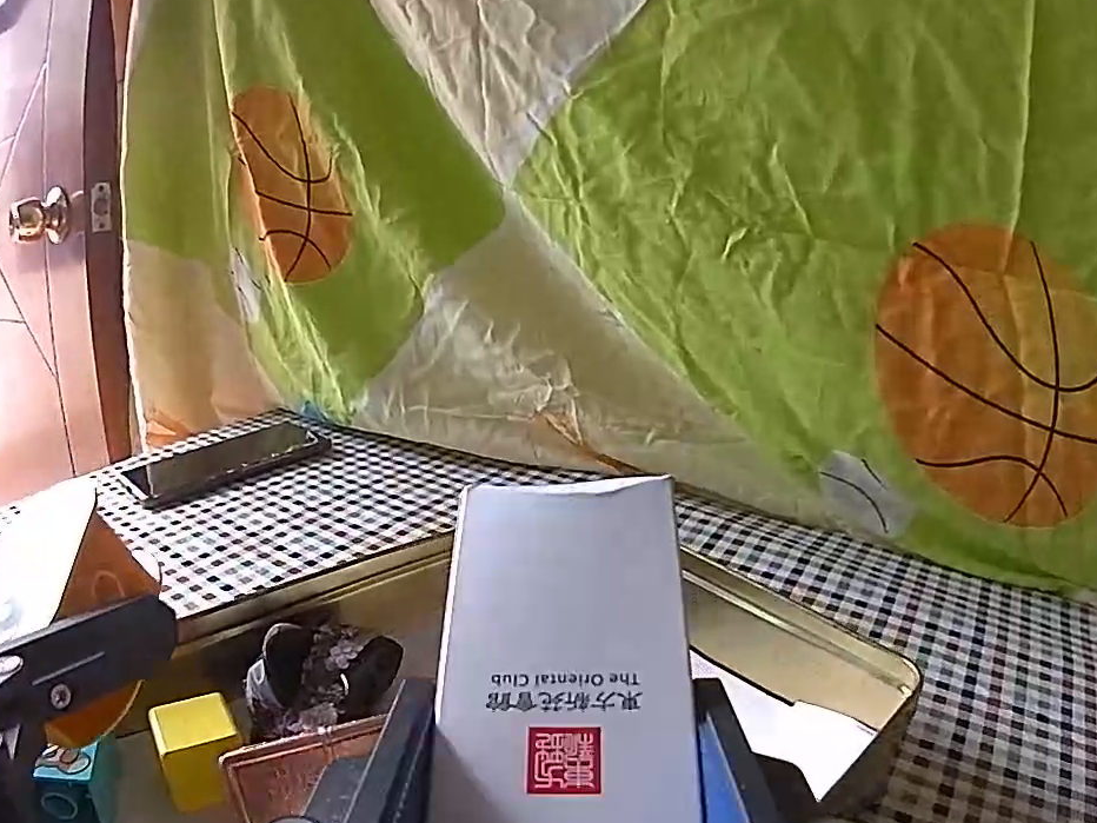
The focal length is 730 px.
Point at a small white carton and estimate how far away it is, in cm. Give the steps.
Pixel: (564, 765)
Edge pixels: (437, 704), (690, 690)
Apparent span = sqrt((690 - 437)^2 + (704 - 690)^2) = 253 px
Real span ≈ 3.9 cm
Depth = focal length * real span / apparent span = 730 * 3.9 / 253 = 11.3 cm
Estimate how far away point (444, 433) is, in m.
0.534
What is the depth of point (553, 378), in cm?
48.7
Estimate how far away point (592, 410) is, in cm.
48.6
